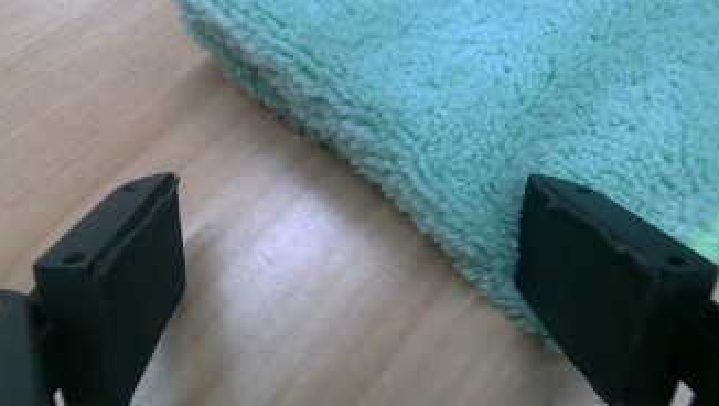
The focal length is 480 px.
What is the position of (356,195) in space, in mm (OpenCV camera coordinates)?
(-1, -2, 115)

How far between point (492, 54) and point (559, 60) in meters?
0.01

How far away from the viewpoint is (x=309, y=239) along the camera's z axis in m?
0.11

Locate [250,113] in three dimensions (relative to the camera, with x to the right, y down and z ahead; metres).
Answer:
(-0.028, -0.023, 0.122)

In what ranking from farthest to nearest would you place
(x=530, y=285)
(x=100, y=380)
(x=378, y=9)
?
(x=378, y=9), (x=530, y=285), (x=100, y=380)

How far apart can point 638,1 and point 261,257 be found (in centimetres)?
10.0

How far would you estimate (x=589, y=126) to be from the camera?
10.1cm

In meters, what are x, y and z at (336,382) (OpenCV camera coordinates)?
(-0.005, 0.037, 0.098)

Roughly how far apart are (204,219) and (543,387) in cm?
8.2

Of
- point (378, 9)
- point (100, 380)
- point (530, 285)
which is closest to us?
point (100, 380)

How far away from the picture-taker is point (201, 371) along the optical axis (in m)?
0.10

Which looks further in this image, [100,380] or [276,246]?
[276,246]

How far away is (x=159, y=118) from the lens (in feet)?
0.39

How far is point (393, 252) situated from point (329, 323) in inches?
0.85

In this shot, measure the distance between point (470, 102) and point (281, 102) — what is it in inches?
1.83

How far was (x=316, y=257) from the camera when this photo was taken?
10.8 cm

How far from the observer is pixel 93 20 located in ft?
0.43

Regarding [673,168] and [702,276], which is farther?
[673,168]

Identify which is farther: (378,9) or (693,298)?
(378,9)

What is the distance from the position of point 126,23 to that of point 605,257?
0.13 m

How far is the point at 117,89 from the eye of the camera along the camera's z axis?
0.12 m

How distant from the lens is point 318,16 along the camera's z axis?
0.364 feet

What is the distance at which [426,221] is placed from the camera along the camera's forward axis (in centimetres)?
10.7
